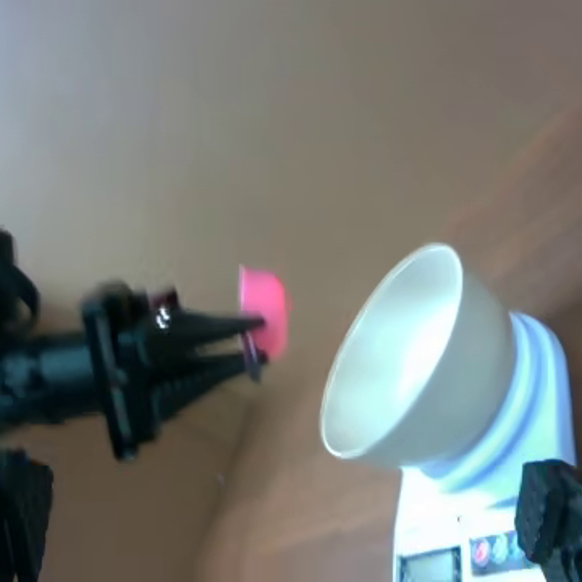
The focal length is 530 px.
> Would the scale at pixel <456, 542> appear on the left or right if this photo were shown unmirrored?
right
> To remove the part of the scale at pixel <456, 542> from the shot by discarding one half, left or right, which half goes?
right
